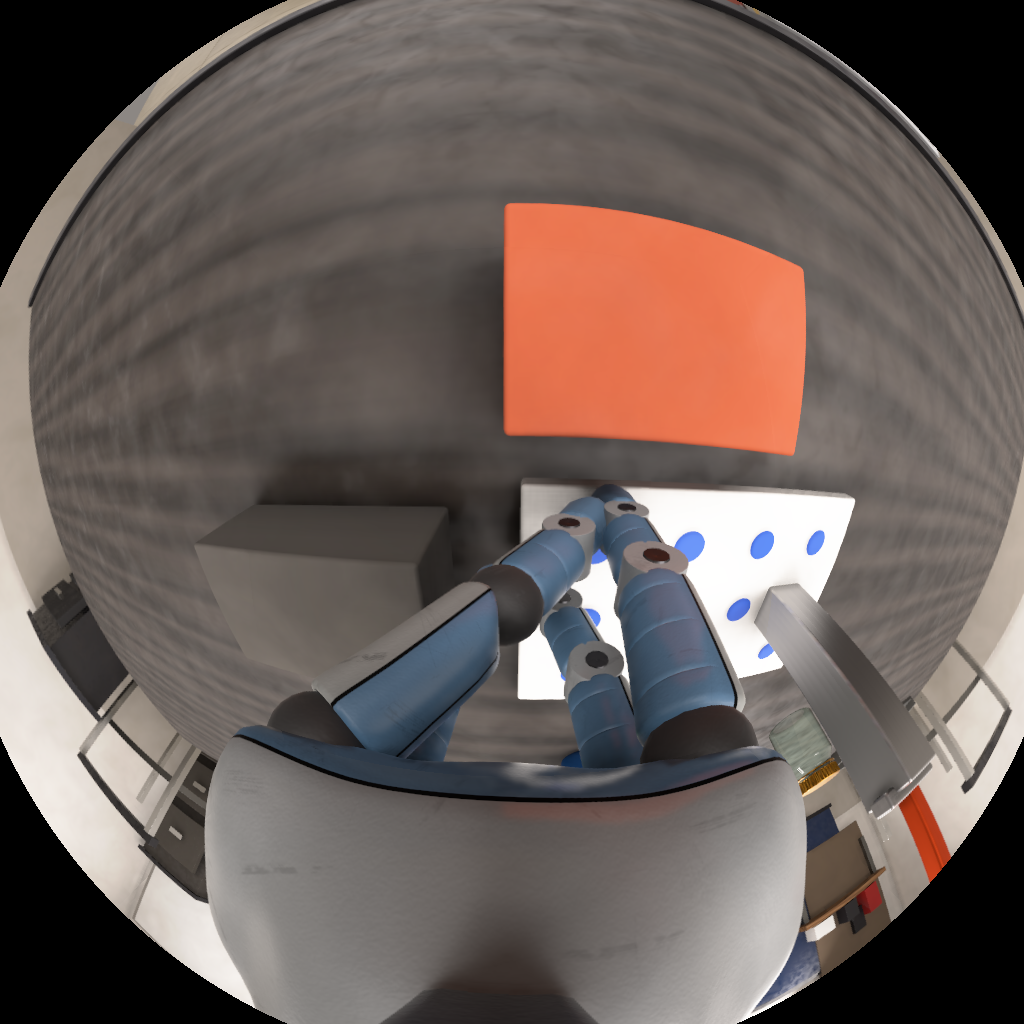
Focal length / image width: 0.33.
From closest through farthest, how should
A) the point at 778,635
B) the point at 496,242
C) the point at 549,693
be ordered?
1. the point at 496,242
2. the point at 778,635
3. the point at 549,693

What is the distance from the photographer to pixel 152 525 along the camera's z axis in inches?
7.12

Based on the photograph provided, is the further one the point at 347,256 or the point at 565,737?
the point at 565,737

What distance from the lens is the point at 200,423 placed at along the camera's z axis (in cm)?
14.6

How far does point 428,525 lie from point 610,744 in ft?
0.356

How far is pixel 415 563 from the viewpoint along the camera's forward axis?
0.113 meters

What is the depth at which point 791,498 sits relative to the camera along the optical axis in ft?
0.459

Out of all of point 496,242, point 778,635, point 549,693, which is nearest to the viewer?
point 496,242

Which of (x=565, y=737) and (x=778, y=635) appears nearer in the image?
(x=778, y=635)

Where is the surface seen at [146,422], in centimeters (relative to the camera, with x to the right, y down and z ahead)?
(-28.7, -7.0, 14.4)

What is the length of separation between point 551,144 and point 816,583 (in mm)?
301

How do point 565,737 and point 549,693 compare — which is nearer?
point 549,693

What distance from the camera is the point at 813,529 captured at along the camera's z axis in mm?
146

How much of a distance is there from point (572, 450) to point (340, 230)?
16.1 cm

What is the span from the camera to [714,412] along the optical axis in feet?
0.301

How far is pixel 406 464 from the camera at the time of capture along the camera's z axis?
15.5cm

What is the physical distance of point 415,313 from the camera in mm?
127

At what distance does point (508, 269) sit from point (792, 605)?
215mm

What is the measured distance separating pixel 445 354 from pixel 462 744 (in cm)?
30.4

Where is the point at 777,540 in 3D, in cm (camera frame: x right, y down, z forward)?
(15.1, 1.6, 15.0)

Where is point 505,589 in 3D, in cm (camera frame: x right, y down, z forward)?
(-0.1, 1.6, 6.9)

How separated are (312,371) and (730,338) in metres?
0.178

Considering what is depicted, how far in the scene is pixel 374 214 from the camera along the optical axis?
0.106 metres
